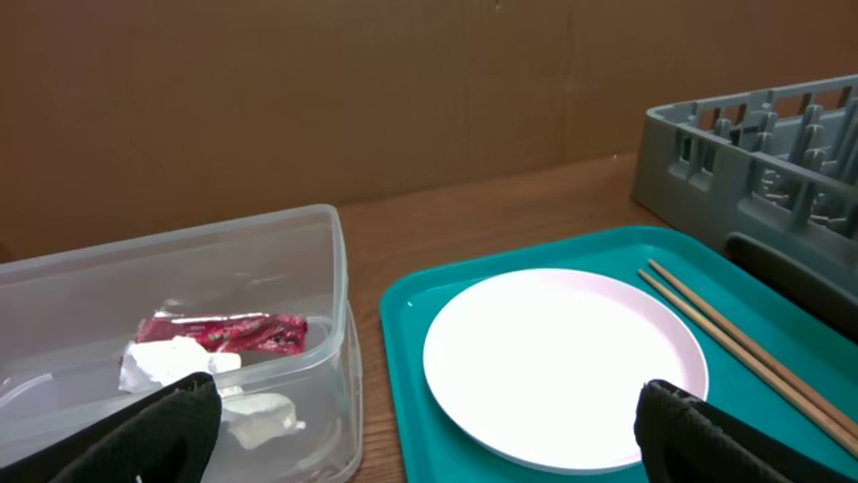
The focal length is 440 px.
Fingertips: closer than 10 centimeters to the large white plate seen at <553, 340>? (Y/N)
N.
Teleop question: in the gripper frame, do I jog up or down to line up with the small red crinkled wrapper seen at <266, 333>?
Down.
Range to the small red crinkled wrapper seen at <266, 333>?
33.0 centimeters.
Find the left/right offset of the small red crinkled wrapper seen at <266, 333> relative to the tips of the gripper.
Left: 12.4 centimeters.
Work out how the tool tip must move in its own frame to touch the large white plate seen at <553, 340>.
Right: 9.4 centimeters, down: 14.0 centimeters and forward: 19.5 centimeters.
